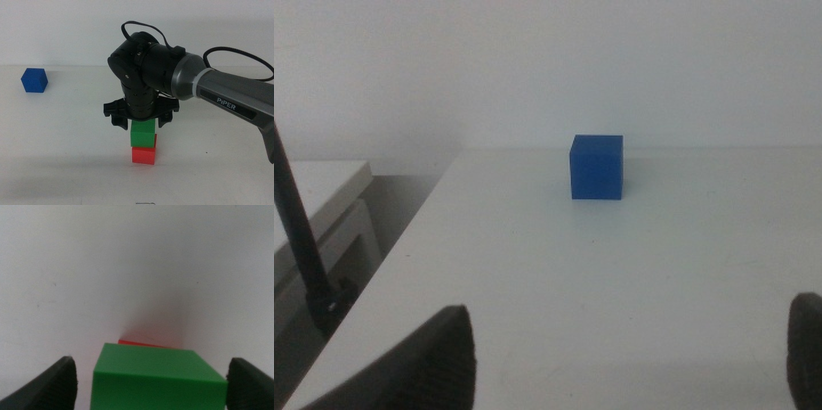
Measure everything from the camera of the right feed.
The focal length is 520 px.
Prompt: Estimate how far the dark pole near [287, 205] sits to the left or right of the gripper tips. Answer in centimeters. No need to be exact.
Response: 27 centimeters to the left.

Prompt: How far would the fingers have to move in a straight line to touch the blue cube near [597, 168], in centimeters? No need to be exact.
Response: Around 40 centimeters, I'd say.

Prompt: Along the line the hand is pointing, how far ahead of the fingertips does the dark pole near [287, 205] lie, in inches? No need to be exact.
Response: The dark pole near [287, 205] is 11 inches ahead.

